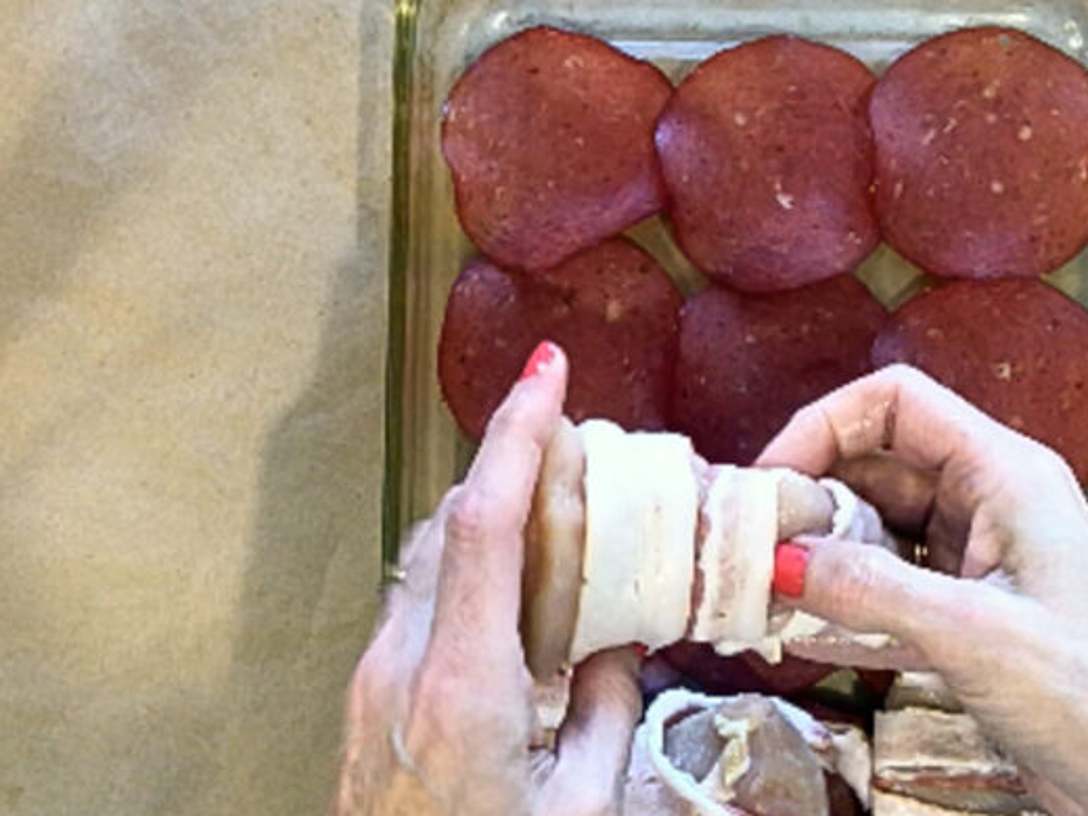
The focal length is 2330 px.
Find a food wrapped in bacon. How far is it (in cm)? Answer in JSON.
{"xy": [674, 551], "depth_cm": 56.2}
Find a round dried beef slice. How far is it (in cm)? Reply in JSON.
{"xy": [990, 155], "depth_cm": 68.2}
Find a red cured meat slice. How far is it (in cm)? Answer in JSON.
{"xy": [771, 164], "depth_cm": 67.7}
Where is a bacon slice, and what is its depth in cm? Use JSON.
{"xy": [635, 538], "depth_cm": 55.9}
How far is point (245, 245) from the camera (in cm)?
74.1
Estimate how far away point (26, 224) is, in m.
0.744
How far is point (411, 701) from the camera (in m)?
0.544
